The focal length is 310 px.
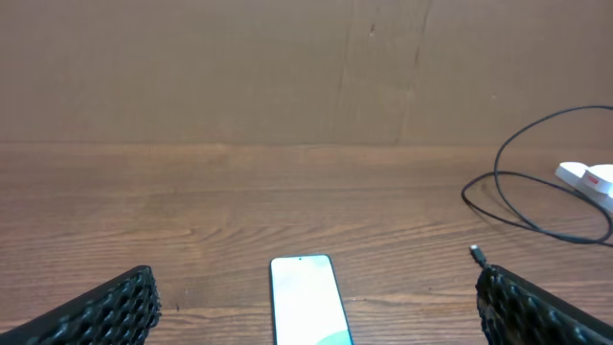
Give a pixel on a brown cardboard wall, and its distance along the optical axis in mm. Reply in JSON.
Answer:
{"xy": [306, 66], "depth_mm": 589}

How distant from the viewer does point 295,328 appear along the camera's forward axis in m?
0.313

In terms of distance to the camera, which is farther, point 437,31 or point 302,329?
point 437,31

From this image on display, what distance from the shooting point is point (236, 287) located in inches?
14.10

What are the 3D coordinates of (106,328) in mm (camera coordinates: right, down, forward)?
(-45, 35, 70)

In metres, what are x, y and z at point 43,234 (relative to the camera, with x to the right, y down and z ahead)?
(-0.346, 0.080, 0.404)

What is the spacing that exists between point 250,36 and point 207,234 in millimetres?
350

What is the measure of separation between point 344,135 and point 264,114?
0.176m

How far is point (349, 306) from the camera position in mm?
347

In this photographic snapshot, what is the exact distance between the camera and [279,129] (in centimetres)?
64.9

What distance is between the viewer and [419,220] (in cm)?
47.9

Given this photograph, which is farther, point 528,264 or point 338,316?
point 528,264

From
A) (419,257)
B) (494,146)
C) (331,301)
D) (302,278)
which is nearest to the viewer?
(331,301)

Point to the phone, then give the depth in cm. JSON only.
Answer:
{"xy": [306, 302], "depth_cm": 33.9}

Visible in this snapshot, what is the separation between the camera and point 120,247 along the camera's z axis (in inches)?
15.51

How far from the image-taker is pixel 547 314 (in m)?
0.067

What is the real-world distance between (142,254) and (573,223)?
0.649 metres

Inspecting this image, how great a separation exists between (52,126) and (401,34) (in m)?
0.685

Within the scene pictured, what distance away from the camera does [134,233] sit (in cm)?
41.6
